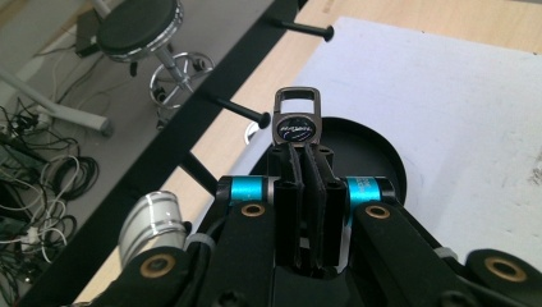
I'm checking: the surface at (335, 143) further than 0.54 m from the camera?
1: Yes 2: No
2
please estimate depth for the surface at (292, 54)
1: 0.449 m 2: 0.239 m
1
Now find how far the surface at (538, 161) is from the surface at (26, 146).
1: 1.882 m 2: 3.547 m
1
So how far is the surface at (21, 120) from the surface at (81, 134)?
1: 0.752 m 2: 1.389 m 3: 0.407 m
3
From this vantage point, how far off is the surface at (21, 120)?
1: 0.853 m 2: 1.497 m
2
What's the range from the camera to the surface at (538, 161)?
1: 0.284 m 2: 0.173 m
1
